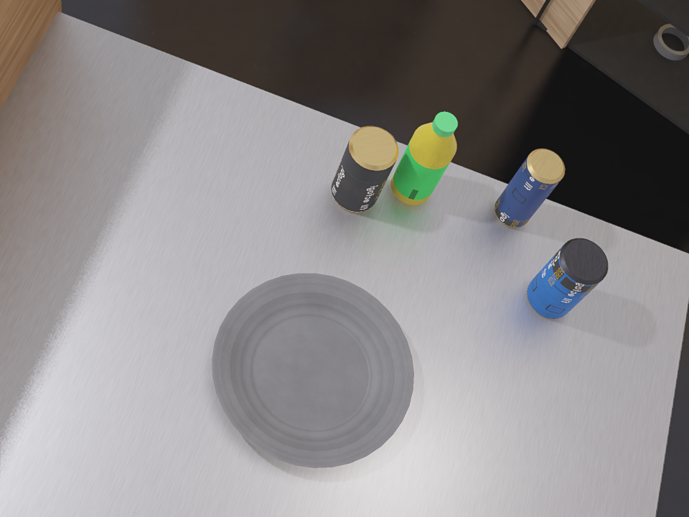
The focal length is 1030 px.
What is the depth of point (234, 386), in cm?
125.1
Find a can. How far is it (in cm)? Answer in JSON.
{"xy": [364, 168], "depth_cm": 130.5}
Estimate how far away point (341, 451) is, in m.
1.241
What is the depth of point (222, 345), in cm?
126.3
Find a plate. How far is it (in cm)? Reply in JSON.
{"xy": [313, 370], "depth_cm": 129.3}
